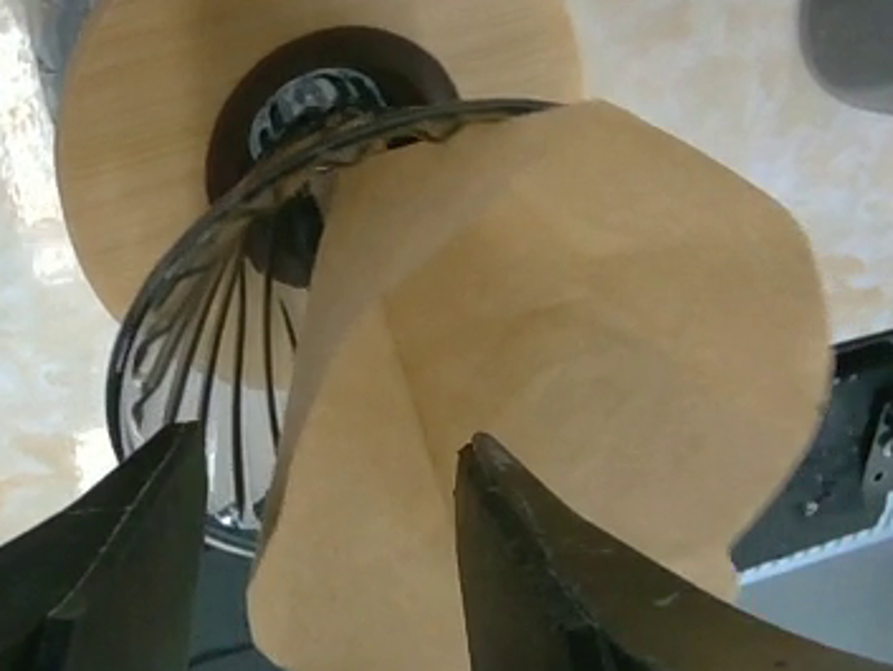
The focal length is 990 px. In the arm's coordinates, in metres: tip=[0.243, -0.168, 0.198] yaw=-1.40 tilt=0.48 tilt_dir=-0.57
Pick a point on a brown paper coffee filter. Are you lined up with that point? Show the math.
Brown paper coffee filter: at (555, 279)
Spot straight below the gripper: (126, 107)
Error right in the image: about 0.050 m
Error up in the image: about 0.011 m, ignoring height (the point only appears below the landing spot because of the viewpoint)
Image right, in the arm's axes = (cos(yaw), sin(yaw)) = (cos(-1.40), sin(-1.40)) = (0.170, -0.985)
Image up, in the arm's axes = (-sin(yaw), cos(yaw)) = (0.985, 0.170)
Move = error right * image right + error up * image up = 0.050 * (0.170, -0.985) + 0.011 * (0.985, 0.170) = (0.019, -0.047) m
Goal = tip + move = (0.243, -0.168) + (0.019, -0.047) = (0.262, -0.215) m
Length of the move = sqrt(0.019^2 + (-0.047)^2) = 0.051 m
Lined up (within 0.02 m)? 0.051 >= 0.02, so no
